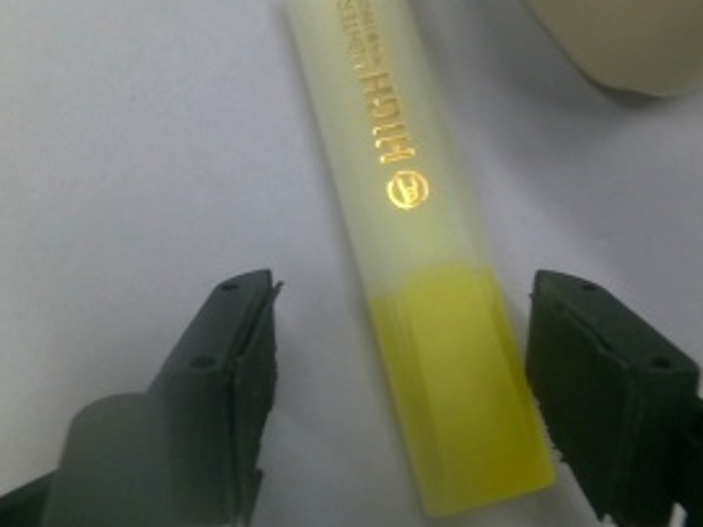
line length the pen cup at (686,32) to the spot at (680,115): 33 millimeters.
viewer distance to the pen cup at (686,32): 100 millimeters.
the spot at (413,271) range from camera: 105 millimeters.
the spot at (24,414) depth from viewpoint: 111 millimeters.
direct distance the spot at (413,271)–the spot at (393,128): 30 millimeters.
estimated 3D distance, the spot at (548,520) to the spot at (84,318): 101 millimeters.
